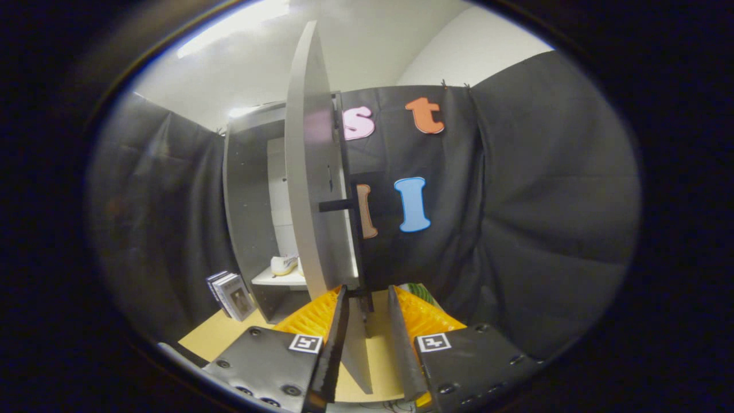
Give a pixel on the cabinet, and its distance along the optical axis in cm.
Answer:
(248, 229), 52.3 cm

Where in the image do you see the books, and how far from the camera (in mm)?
(232,295), 588 mm

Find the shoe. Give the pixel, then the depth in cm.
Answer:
[284,264], 53.2 cm

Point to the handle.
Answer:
(337, 205)

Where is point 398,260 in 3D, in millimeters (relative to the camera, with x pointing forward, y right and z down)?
(1006, 149, 294)

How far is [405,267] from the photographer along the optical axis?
1.01 m

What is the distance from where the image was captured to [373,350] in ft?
1.51

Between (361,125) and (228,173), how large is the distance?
73.5 cm

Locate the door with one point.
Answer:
(312, 189)

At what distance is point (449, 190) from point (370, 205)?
428 millimetres

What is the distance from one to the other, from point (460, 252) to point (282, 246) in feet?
3.04

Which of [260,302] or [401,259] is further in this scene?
[401,259]

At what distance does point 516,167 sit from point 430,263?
734 millimetres

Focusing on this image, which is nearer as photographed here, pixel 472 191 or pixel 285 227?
pixel 285 227

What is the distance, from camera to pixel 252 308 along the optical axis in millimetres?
694

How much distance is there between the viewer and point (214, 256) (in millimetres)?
774

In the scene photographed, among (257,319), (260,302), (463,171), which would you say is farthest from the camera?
(463,171)

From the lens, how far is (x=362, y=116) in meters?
0.90

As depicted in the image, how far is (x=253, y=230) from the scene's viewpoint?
0.56 metres

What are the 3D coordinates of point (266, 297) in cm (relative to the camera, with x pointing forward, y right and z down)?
(53.3, -37.6, 34.6)

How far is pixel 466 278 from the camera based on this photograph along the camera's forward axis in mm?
1013

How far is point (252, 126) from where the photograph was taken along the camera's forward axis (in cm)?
45.4
